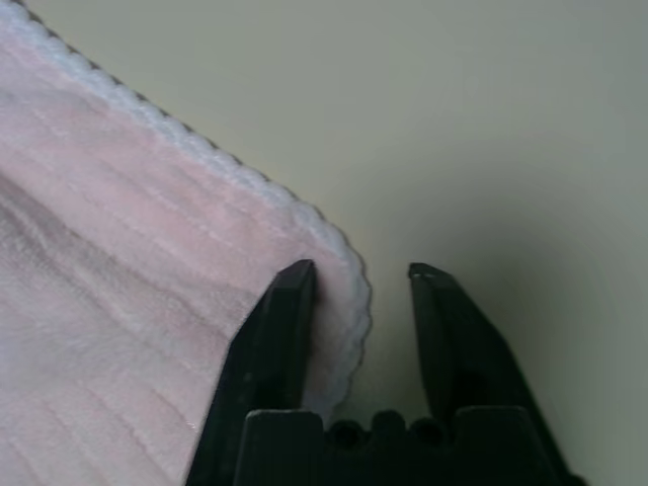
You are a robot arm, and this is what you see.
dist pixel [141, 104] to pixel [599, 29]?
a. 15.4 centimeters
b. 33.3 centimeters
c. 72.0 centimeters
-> a
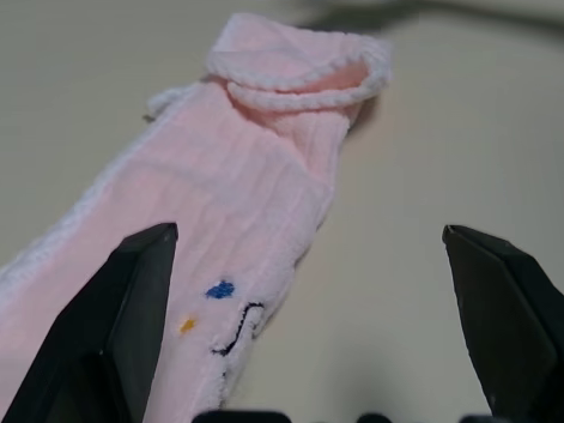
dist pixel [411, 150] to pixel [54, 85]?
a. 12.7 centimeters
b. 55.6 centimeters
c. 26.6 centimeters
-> c
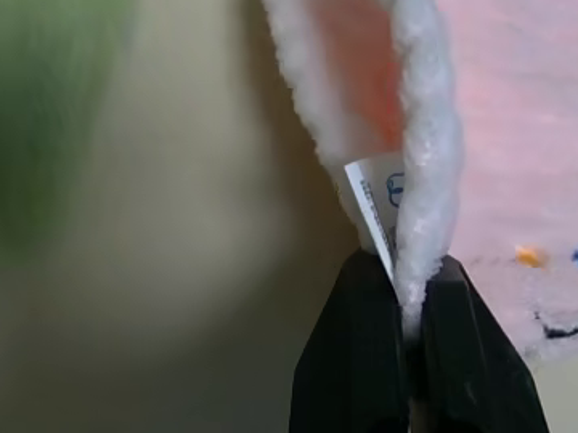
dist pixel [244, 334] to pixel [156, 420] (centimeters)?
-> 2.3 centimeters.
